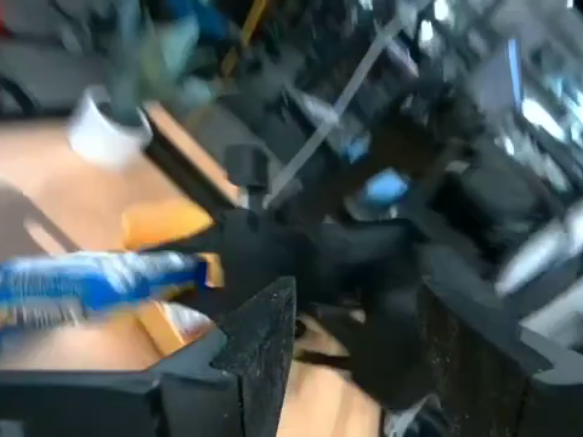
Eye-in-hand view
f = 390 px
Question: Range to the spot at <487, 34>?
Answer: 3290 mm.

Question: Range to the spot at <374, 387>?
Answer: 208 mm.

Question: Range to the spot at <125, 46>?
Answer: 575 mm.

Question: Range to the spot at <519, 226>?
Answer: 243 mm.

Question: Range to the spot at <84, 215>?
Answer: 541 mm.

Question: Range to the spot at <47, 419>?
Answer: 38 mm.

